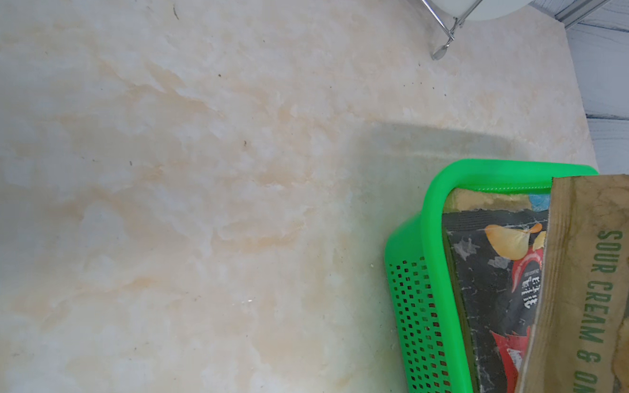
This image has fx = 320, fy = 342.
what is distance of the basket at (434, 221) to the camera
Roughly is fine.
about 9 inches
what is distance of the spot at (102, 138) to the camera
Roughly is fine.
about 9 inches
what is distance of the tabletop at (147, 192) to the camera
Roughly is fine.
about 9 inches
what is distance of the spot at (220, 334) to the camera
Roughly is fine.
about 9 inches
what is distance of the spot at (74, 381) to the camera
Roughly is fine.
about 7 inches
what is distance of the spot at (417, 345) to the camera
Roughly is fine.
about 10 inches
